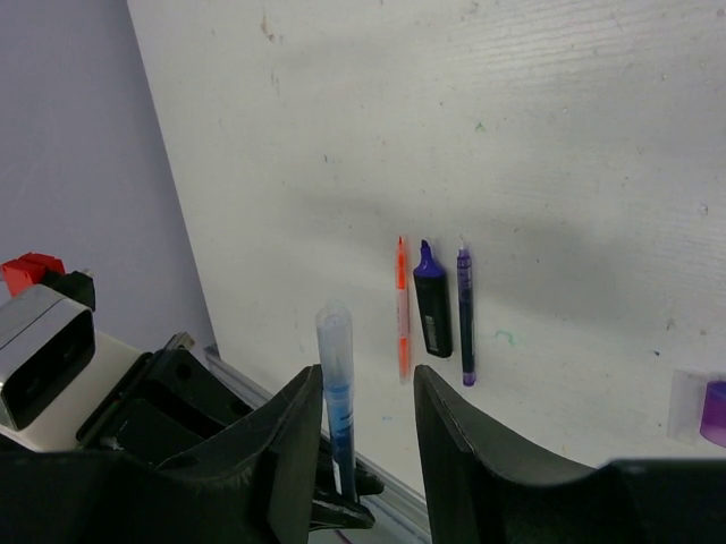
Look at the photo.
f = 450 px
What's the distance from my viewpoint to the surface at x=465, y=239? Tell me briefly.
The camera is 12.5 inches from the surface at x=465, y=239.
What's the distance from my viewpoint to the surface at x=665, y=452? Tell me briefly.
The camera is 10.5 inches from the surface at x=665, y=452.
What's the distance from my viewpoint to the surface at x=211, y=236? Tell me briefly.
The camera is 24.2 inches from the surface at x=211, y=236.
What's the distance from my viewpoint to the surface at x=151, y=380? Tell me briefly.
The camera is 7.8 inches from the surface at x=151, y=380.
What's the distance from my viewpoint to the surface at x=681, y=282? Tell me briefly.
The camera is 9.1 inches from the surface at x=681, y=282.
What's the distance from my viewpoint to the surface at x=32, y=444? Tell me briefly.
The camera is 6.9 inches from the surface at x=32, y=444.
